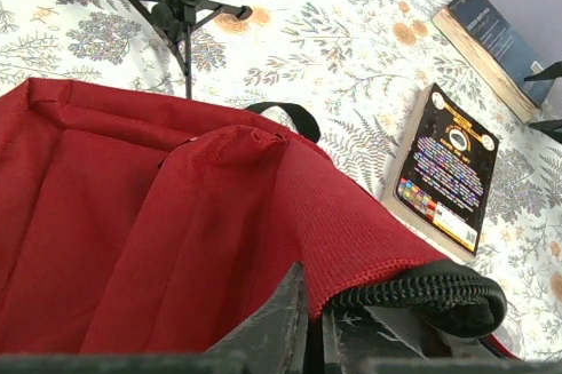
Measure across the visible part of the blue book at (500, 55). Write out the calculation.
True span ≈ 20.5 cm
Opposite edges: (452, 1), (541, 101)
Apparent span = √((541 - 452)² + (101 - 1)²) = 134 px
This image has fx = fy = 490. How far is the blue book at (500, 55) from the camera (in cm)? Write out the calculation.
Distance = focal length × true span / apparent span = 490 × 20.5 / 134 = 75.0 cm
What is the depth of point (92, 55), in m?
0.449
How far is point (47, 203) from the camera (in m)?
0.354
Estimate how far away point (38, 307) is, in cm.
33.4
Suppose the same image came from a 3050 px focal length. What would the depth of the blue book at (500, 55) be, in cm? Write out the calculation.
Distance = focal length × true span / apparent span = 3050 × 20.5 / 134 = 466.6 cm
